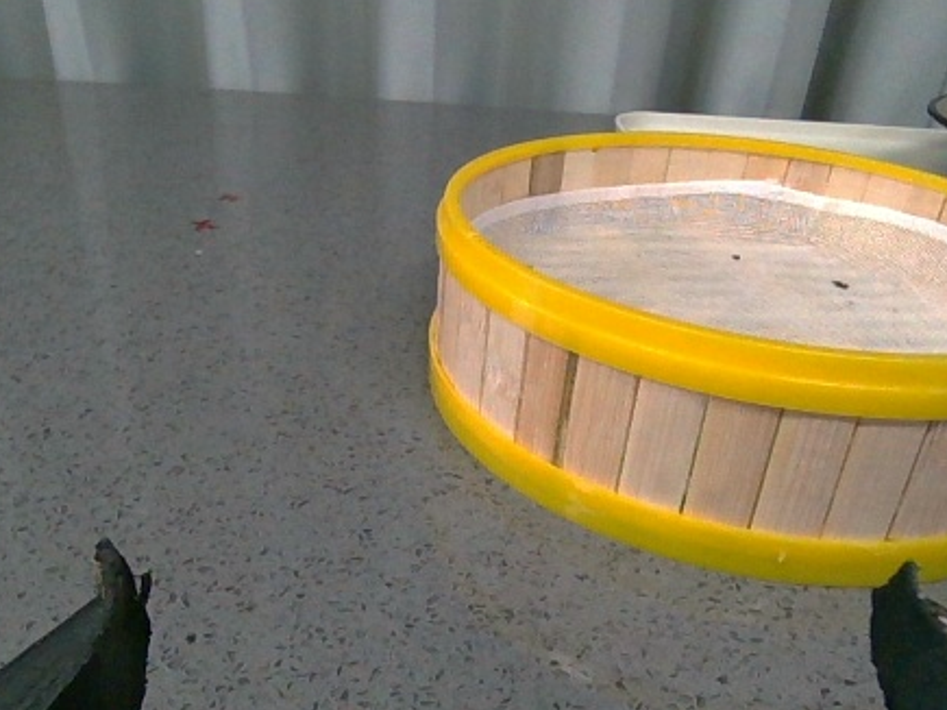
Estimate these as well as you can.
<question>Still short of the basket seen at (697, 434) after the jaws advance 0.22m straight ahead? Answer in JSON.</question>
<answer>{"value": false}</answer>
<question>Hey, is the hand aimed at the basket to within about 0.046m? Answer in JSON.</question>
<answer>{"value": false}</answer>
